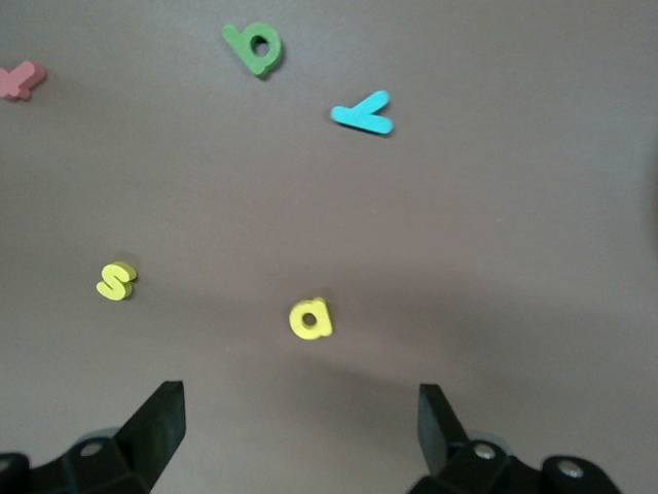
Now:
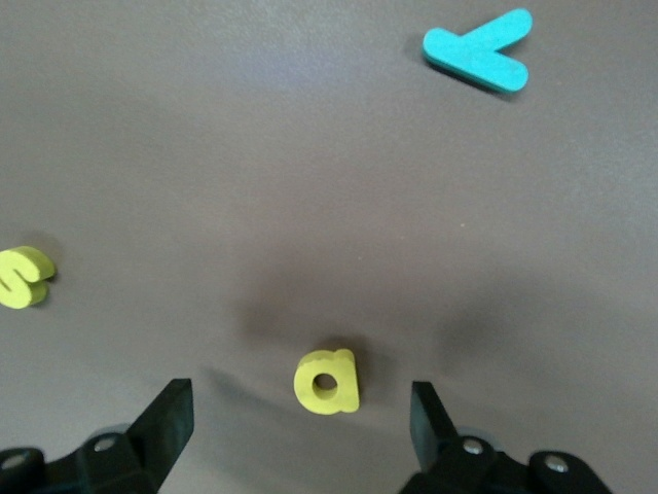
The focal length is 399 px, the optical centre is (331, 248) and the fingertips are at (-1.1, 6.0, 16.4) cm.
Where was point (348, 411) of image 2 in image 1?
[325, 335]
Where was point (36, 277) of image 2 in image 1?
[127, 278]
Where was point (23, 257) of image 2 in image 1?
[118, 268]
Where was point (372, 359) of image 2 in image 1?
[337, 301]
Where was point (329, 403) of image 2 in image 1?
[313, 332]
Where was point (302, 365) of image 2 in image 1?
[293, 310]
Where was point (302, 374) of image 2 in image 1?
[294, 315]
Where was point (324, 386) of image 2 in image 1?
[308, 321]
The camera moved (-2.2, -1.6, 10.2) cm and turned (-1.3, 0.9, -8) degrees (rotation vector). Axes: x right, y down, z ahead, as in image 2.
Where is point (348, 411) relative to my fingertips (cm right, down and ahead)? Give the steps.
In image 1: (325, 335)
Lens distortion: small
Corrected for the turn = (325, 335) rotated by (1.3, -0.9, 8) degrees = (307, 324)
Disparity in y = 324 - 411 = -87 px
Pixels from centre = 324 - 248 = 76 px
Depth = (focal length * move down - pixels from centre * move ahead) / disparity = (399 * (-1.6) - 76 * 10.2) / (-87) = (-638.4 - 775.2) / (-87) = -1413.6 / (-87) = 16.2 cm
Right of the camera = (x - centre x) * depth / focal length = (348 - 331) * 16.2 / 399 = 0.7 cm
Down from the camera = (y - centre y) * depth / focal length = (411 - 248) * 16.2 / 399 = 6.6 cm
Offset = (right, down, depth) - fingertips = (0.7, 6.6, 16.2) - (-1.1, 6.0, 16.4) = (1.8, 0.6, -0.2) cm
Would closing now pinch that exact spot? yes
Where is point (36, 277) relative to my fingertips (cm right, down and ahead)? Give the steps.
In image 1: (127, 278)
Lens distortion: small
Corrected for the turn = (127, 278) rotated by (1.3, -0.9, 8) degrees = (118, 240)
Disparity in x = 118 - 36 = 82 px
Pixels from centre = 118 - 331 = -213 px
Depth = (focal length * move right - pixels from centre * move ahead) / disparity = (399 * (-2.2) - (-213) * 10.2) / 82 = (-877.8 - (-2172.6)) / 82 = 1294.8 / 82 = 15.8 cm
Right of the camera ~ -11.9 cm
Down from the camera ~ 1.1 cm
Offset = (right, down, depth) - fingertips = (-11.9, 1.1, 15.8) - (-1.1, 6.0, 16.4) = (-10.8, -4.9, -0.6) cm
Would closing now pinch that exact spot? no
